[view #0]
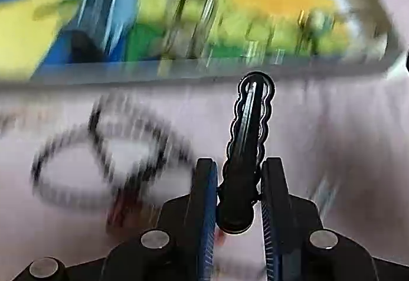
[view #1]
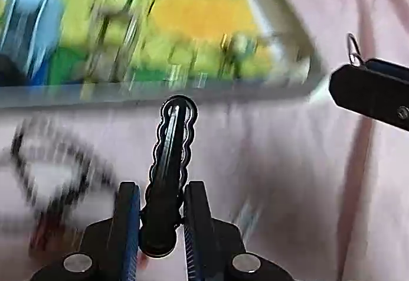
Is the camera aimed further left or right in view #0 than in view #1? left
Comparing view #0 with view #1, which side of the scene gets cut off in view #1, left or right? left
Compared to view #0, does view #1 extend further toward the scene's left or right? right
